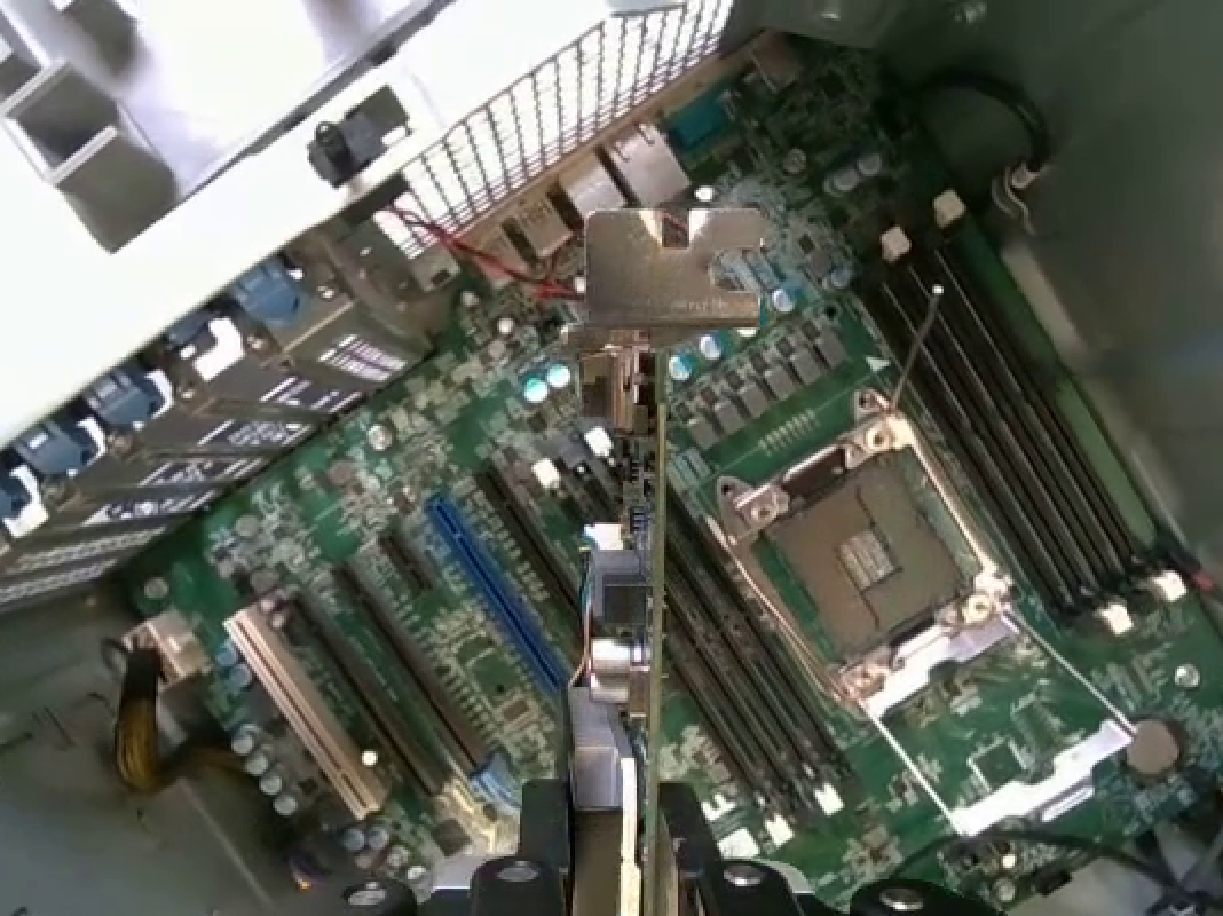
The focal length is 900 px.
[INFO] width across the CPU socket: 7.6 cm
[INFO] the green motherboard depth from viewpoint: 31.7 cm
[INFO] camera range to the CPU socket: 31.5 cm
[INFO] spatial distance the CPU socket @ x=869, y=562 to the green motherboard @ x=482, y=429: 14.3 cm
